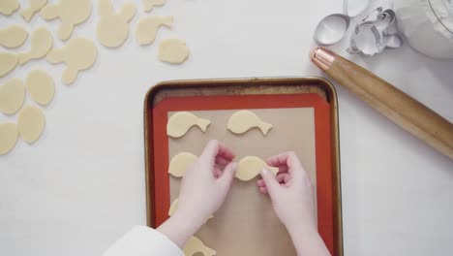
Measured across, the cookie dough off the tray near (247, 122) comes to 3.5 cm.
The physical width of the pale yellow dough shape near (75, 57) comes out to 5.1 cm.
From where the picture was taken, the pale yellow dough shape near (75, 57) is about 94.8 cm away.
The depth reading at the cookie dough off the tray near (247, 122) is 91.3 cm.
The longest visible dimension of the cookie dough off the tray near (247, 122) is 7.0 cm.
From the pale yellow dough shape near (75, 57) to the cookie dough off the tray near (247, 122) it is 31.2 cm.
